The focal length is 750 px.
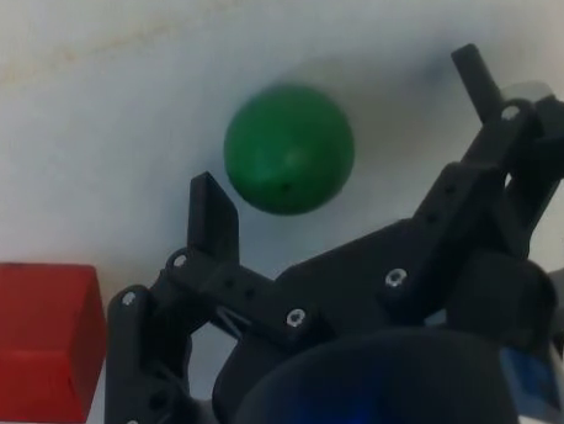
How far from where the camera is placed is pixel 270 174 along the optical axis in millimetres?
236

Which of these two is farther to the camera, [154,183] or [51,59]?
[154,183]

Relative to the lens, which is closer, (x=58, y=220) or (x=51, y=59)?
(x=51, y=59)

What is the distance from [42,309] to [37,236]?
32 millimetres

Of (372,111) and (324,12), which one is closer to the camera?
(324,12)

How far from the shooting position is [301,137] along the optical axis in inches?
9.18

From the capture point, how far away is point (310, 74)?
0.259 metres

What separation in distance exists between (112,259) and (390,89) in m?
0.139

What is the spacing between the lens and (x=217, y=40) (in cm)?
25.2

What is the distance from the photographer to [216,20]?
0.247 m

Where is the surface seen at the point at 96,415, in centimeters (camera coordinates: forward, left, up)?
(39.3, 9.9, -10.9)

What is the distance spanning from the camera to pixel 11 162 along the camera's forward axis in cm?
28.6

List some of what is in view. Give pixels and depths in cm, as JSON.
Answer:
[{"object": "red cube", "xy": [27, 343], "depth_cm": 28.7}, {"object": "green ball", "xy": [288, 148], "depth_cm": 23.3}]

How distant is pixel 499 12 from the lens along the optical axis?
0.802 ft

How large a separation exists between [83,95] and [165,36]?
0.039 metres

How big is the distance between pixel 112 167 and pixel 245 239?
62 millimetres

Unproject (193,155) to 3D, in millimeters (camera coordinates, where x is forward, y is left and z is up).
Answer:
(283, 33, 21)

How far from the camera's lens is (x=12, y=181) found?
292 mm
